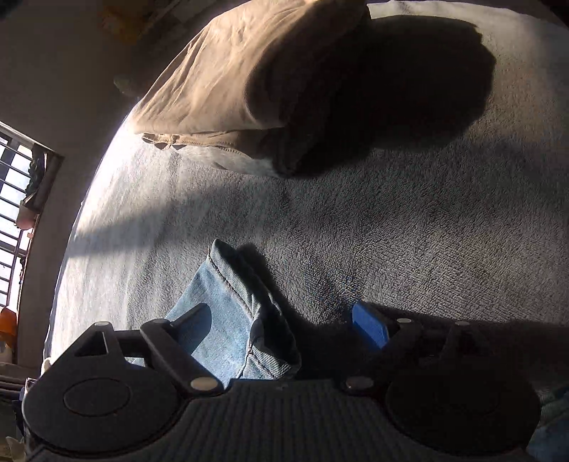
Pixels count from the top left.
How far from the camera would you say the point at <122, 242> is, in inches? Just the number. 14.3
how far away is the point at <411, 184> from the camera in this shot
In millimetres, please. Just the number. 152
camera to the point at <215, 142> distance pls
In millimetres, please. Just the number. 196
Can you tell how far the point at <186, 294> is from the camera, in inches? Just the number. 8.9
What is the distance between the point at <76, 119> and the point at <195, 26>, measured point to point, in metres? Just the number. 0.819
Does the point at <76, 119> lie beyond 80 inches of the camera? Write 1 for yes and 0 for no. 0
